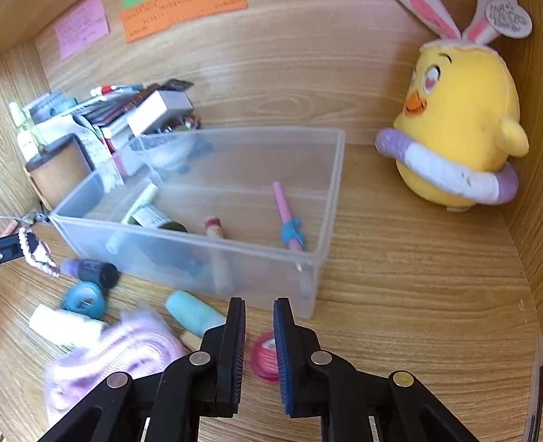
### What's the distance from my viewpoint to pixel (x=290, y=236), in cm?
22.5 cm

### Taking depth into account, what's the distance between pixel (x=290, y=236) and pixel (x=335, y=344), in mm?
97 mm

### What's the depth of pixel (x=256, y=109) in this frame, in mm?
364 mm

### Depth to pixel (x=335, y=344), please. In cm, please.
16.2 cm

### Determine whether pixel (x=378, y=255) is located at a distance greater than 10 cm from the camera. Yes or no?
yes

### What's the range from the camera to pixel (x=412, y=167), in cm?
19.6 cm

